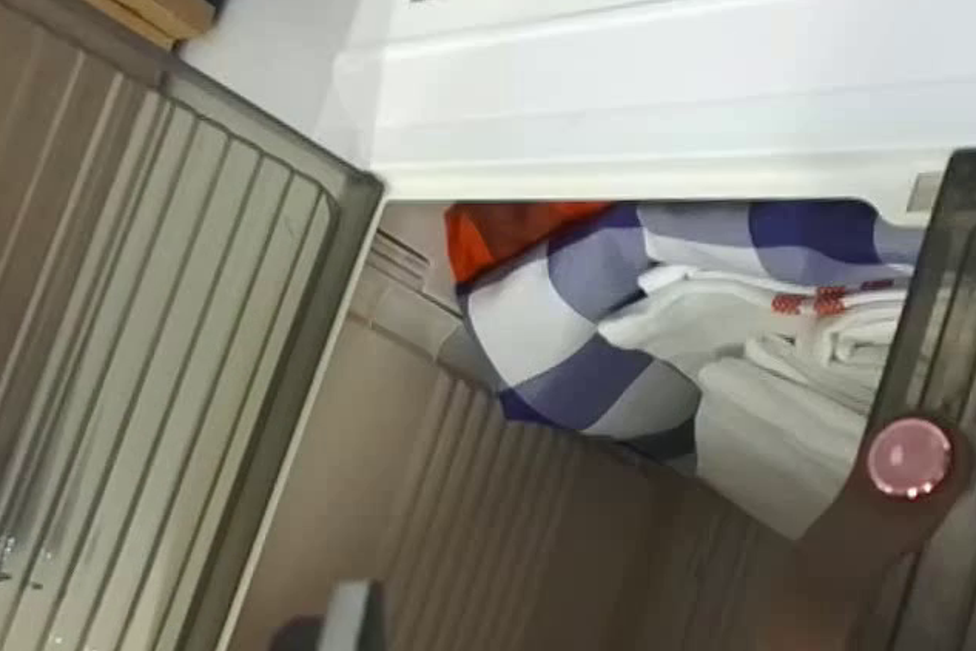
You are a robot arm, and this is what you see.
### Which sits in front relative to the camera, the pink stud @ (x=910, y=454) or the blue-checked cloth @ (x=594, y=387)?
The pink stud

### To pick up the pink stud @ (x=910, y=454), how wide is it across?
1.5 cm

### What distance separates the blue-checked cloth @ (x=594, y=387) from the pink stud @ (x=910, y=454)?
22.2 cm

